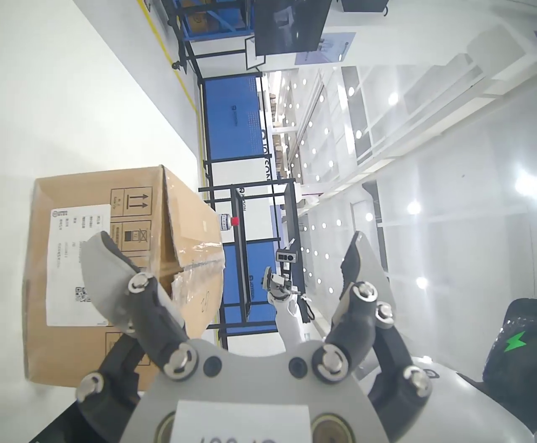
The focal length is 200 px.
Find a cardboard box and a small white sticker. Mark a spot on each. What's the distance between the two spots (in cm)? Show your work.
Cardboard box: pixel (161, 223), depth ~ 21.0 cm
Small white sticker: pixel (69, 306), depth ~ 19.6 cm
Gap in the image plane ~ 12.7 cm
Depth gap = 21.0 - 19.6 = 1.4 cm
Distance = sqrt(gap in the image plane**2 + depth gap**2) = sqrt(12.7**2 + 1.4**2) = 12.8 cm
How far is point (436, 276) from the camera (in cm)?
375.1
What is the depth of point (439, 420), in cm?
27.6
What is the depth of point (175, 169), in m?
0.671
